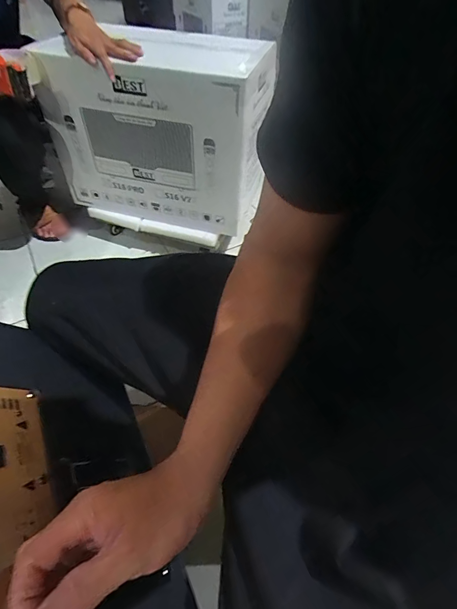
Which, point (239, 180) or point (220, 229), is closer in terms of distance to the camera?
point (239, 180)

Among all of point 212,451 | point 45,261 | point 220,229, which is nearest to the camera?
point 212,451

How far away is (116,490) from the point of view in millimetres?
233

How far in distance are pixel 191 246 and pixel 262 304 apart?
80.0 cm

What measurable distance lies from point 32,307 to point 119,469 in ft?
0.738

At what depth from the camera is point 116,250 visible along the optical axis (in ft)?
3.818

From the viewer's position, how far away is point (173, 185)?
0.950 meters

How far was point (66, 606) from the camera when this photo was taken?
196 mm

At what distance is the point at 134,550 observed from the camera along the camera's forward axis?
0.689 feet

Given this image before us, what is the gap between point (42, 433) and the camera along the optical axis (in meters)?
0.347

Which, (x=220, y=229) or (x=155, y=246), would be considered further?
(x=155, y=246)

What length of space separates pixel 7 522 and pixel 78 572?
0.107 metres

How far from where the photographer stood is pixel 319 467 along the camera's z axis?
32.7cm

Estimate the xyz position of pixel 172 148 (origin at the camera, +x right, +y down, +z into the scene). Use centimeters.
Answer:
(-14.4, -40.4, 87.7)

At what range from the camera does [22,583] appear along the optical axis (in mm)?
200

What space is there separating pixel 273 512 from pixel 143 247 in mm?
969

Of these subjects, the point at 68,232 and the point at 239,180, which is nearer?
the point at 239,180

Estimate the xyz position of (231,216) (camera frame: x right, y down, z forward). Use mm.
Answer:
(10, -254, 981)

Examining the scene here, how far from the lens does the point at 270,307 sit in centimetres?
30.7

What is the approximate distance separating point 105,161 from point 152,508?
94.2 centimetres

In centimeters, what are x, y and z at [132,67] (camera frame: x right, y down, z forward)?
(-21.8, -53.8, 77.2)

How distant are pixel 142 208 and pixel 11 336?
0.718 m

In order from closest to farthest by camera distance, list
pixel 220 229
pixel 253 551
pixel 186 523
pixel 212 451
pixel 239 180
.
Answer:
pixel 186 523 → pixel 212 451 → pixel 253 551 → pixel 239 180 → pixel 220 229
